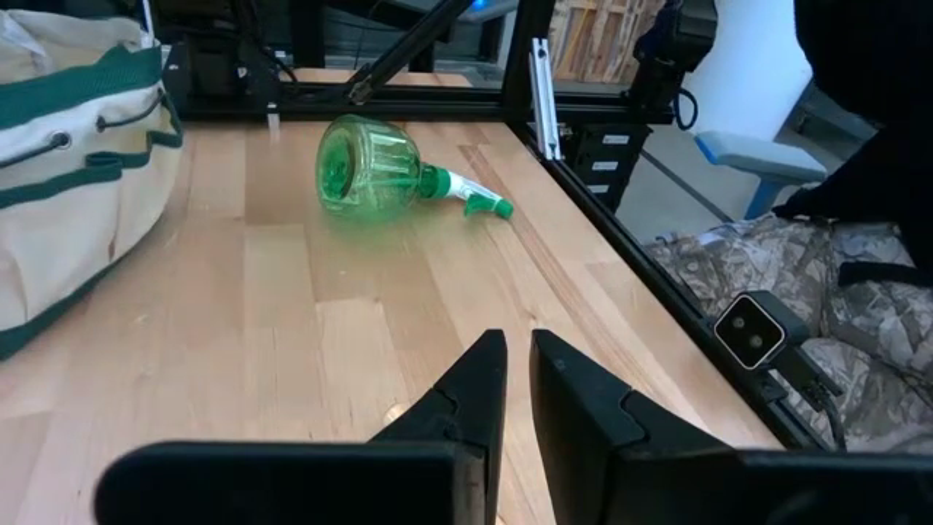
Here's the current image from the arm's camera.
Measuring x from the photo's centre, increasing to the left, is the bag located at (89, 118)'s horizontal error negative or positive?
positive

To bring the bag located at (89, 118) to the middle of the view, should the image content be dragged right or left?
right

